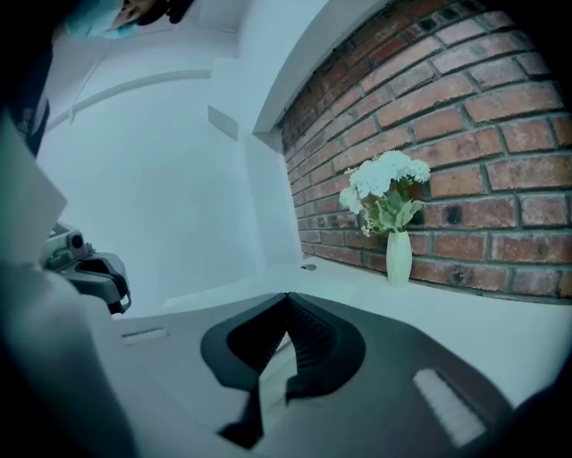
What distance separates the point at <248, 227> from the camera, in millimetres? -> 699 millimetres
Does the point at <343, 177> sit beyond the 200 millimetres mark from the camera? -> yes
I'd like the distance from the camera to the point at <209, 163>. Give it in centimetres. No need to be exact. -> 63 centimetres
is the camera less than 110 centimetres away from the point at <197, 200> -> yes
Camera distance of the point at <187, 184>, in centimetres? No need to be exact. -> 58 centimetres
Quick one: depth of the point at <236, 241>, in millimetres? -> 680 millimetres
